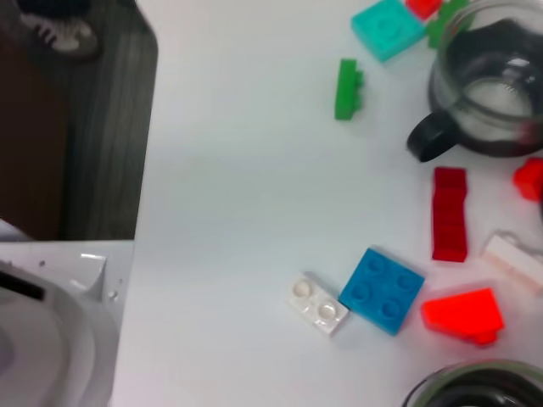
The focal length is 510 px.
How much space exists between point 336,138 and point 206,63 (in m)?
0.097

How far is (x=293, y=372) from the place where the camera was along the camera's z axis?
24.0 cm

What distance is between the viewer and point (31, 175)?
1078mm

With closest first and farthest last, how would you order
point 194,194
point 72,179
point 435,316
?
point 435,316, point 194,194, point 72,179

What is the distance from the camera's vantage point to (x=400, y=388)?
9.15 inches

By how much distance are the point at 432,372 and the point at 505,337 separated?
0.037 metres

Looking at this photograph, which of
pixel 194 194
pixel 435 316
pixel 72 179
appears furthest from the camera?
pixel 72 179

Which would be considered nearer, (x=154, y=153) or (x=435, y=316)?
(x=435, y=316)

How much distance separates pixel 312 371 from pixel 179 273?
0.083 metres

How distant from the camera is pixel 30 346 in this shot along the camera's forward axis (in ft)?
2.050

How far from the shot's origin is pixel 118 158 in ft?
4.014

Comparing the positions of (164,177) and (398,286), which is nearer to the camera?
(398,286)

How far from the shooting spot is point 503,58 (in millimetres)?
272

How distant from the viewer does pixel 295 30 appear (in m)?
0.317

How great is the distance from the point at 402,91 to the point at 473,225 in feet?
0.284

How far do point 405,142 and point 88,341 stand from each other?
59.3 centimetres

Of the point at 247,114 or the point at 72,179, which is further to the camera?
the point at 72,179

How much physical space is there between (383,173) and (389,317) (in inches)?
3.10

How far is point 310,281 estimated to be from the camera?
0.248 meters

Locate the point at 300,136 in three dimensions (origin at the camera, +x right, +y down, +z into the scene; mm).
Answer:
(13, -39, 288)

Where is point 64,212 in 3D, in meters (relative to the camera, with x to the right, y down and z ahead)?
(-0.490, 0.013, 1.192)

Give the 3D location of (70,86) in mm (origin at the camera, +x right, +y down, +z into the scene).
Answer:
(-528, -310, 1330)

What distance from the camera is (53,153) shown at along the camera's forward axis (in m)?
1.171
